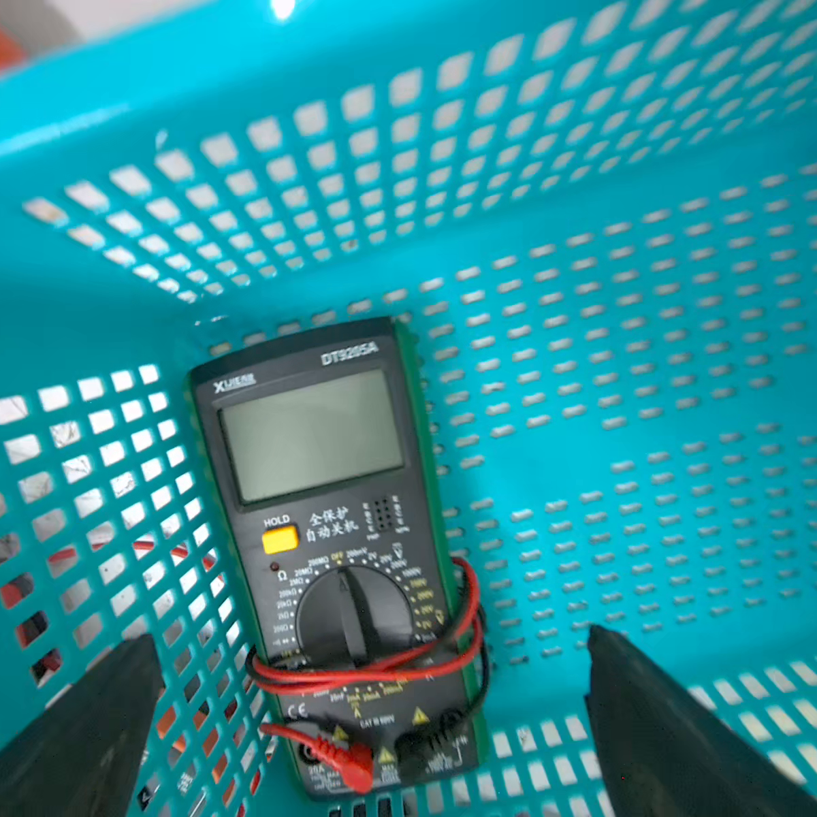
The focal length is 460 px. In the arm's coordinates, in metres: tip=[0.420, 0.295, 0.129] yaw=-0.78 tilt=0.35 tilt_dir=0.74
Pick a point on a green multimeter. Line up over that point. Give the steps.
Green multimeter: pixel (313, 423)
Spot straight below the gripper: (363, 526)
Gap right in the image ~ -0.018 m
Gap up in the image ~ 0.034 m
Image right, in the arm's axes = (cos(yaw), sin(yaw)) = (cos(-0.78), sin(-0.78)) = (0.711, -0.703)
Image up, in the arm's axes = (-sin(yaw), cos(yaw)) = (0.703, 0.711)
Move = gap right * image right + gap up * image up = -0.018 * (0.711, -0.703) + 0.034 * (0.703, 0.711) = (0.011, 0.037) m
New position = tip + move = (0.420, 0.295) + (0.011, 0.037) = (0.431, 0.332) m
Distance to move = sqrt(0.011**2 + 0.037**2) = 0.039 m
Lined up already (within 0.02 m)? 0.039 >= 0.02, so no
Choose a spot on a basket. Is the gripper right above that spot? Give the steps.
Basket: pixel (681, 216)
Spot straight below the gripper: (363, 526)
Gap right in the image ~ 0.122 m
Gap up in the image ~ 0.107 m
Image right, in the arm's axes = (cos(yaw), sin(yaw)) = (cos(-0.78), sin(-0.78)) = (0.711, -0.703)
Image up, in the arm's axes = (-sin(yaw), cos(yaw)) = (0.703, 0.711)
Move = gap right * image right + gap up * image up = 0.122 * (0.711, -0.703) + 0.107 * (0.703, 0.711) = (0.162, -0.010) m
New position = tip + move = (0.420, 0.295) + (0.162, -0.010) = (0.582, 0.285) m
Distance to move = sqrt(0.162**2 + (-0.010)**2) = 0.162 m
Lined up (within 0.02 m)? 0.162 >= 0.02, so no
